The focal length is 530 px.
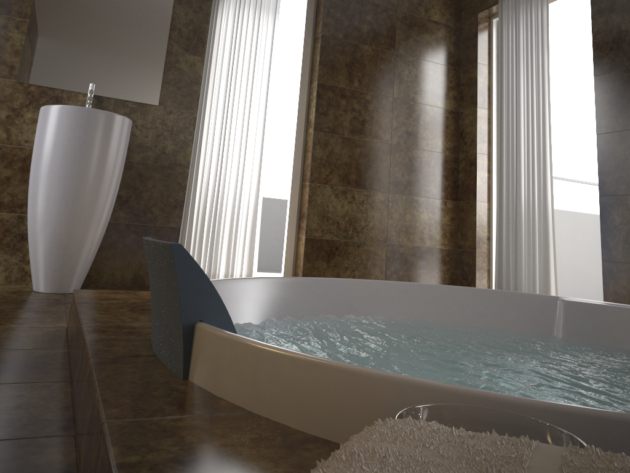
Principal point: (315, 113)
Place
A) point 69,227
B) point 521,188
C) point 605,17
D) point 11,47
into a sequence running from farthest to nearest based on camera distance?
1. point 521,188
2. point 605,17
3. point 11,47
4. point 69,227

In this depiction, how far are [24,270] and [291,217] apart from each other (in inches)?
62.8

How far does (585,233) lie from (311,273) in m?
2.01

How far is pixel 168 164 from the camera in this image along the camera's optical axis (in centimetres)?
321

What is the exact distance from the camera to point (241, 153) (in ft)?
11.2

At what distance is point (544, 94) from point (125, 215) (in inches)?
106

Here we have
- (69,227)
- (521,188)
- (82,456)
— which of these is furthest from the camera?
(521,188)

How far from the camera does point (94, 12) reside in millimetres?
3167

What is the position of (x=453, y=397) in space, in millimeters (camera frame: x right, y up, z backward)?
(151, -310, -582)

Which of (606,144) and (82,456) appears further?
(606,144)

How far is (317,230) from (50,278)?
64.2 inches

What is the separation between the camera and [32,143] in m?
2.92

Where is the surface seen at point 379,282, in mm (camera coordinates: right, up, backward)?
(261, -681, -2155)

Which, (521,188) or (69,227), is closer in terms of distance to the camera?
(69,227)

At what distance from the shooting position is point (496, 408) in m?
0.56

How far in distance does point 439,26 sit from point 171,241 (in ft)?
8.69

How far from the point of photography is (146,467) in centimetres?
53

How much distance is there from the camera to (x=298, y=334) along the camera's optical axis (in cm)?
154

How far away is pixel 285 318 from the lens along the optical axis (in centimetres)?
180

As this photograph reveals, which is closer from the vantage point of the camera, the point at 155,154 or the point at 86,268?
the point at 86,268

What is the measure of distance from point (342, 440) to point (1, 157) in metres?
2.80

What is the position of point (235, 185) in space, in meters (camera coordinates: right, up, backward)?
(-0.50, -0.44, -3.32)

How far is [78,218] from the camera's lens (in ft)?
8.47
